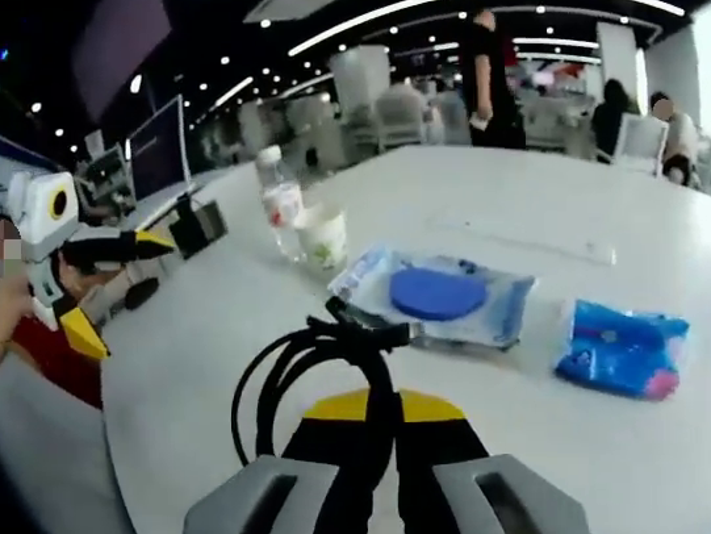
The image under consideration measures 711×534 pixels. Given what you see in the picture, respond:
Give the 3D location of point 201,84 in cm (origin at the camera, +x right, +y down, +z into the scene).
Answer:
(-300.5, -339.4, 384.4)

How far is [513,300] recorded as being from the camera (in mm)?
230

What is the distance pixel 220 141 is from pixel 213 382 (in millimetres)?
5497

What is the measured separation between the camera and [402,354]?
9.40 inches

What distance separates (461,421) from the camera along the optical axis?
73mm

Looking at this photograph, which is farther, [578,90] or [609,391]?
[578,90]

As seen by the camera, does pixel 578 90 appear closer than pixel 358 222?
No

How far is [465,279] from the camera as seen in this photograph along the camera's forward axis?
11.29 inches

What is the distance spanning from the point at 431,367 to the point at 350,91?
551.8cm

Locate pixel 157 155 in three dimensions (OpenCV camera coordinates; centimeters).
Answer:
(-54.5, -29.6, 57.0)

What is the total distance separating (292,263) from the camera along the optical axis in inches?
16.92

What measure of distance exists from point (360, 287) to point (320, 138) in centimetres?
466.9

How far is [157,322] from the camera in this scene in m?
0.384

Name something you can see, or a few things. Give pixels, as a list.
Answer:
- white round table (694, 287)
- coiled black cable (292, 366)

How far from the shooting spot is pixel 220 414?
21.9 cm

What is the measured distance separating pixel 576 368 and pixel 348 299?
24.1 centimetres

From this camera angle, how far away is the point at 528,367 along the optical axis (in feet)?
0.613

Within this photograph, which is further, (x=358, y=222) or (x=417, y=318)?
(x=358, y=222)
